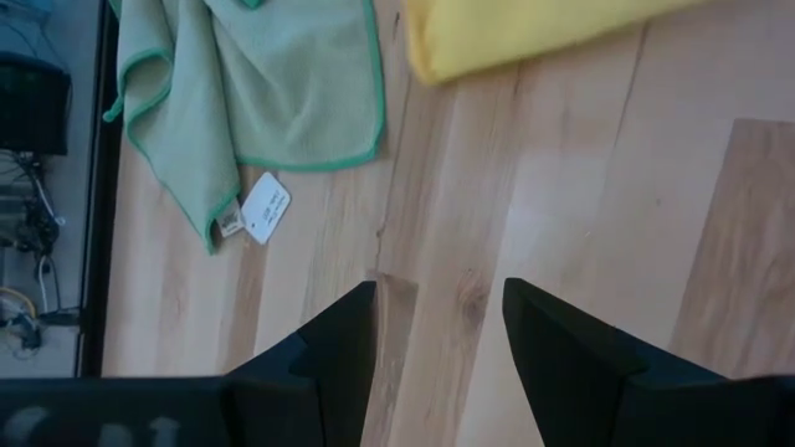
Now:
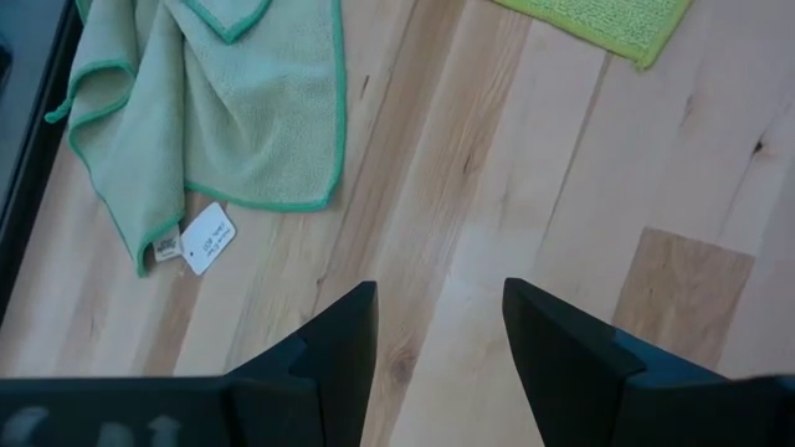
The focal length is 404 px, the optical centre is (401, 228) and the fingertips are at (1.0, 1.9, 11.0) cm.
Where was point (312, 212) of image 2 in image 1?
[361, 165]
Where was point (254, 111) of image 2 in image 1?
[288, 73]
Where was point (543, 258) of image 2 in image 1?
[616, 173]
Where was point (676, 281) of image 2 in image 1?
[782, 175]
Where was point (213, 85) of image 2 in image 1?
[245, 55]
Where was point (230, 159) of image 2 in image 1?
[274, 126]
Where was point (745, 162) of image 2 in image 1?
out of view
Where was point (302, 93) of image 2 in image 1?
[333, 45]
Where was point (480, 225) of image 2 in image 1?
[539, 148]
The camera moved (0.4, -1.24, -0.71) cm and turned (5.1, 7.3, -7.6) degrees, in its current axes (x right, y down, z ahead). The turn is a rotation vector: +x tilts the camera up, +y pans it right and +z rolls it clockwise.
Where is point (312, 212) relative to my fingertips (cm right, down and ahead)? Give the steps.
Same point in image 1: (361, 165)
Lens distortion: small
With the camera's turn undone = (361, 165) rotated by (-5.1, -7.3, 7.6) degrees = (315, 192)
Disparity in y = 192 - 212 = -20 px
Pixels from centre = 192 - 228 = -36 px
Depth = (focal length * move down - pixels from centre * move ahead) / disparity = (404 * (-1.24) - (-36) * (-0.71)) / (-20) = (-500.96 - 25.56) / (-20) = -526.52 / (-20) = 26.3 cm
Right of the camera = (x - centre x) * depth / focal length = (312 - 401) * 26.3 / 404 = -5.8 cm
Down from the camera = (y - centre y) * depth / focal length = (212 - 228) * 26.3 / 404 = -1.0 cm
Offset = (right, down, depth) - fingertips = (-5.8, -1.0, 26.3) - (1.0, 1.9, 11.0) = (-6.8, -2.9, 15.3) cm
Would the fingertips close on that exact spot? no
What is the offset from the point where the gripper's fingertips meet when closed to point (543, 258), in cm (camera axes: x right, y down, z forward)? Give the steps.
Same point in image 1: (616, 173)
Lens distortion: small
With the camera's turn undone = (616, 173) rotated by (-5.1, -7.3, 7.6) degrees = (556, 235)
Disparity in y = 235 - 258 = -23 px
Pixels from centre = 235 - 228 = 7 px
Depth = (focal length * move down - pixels from centre * move ahead) / disparity = (404 * (-1.24) - 7 * (-0.71)) / (-23) = (-500.96 - (-4.97)) / (-23) = -495.99 / (-23) = 21.6 cm
Right of the camera = (x - centre x) * depth / focal length = (543 - 401) * 21.6 / 404 = 7.6 cm
Down from the camera = (y - centre y) * depth / focal length = (258 - 228) * 21.6 / 404 = 1.6 cm
Offset = (right, down, depth) - fingertips = (7.6, 1.6, 21.6) - (1.0, 1.9, 11.0) = (6.6, -0.3, 10.6) cm
Would the fingertips close on that exact spot? no
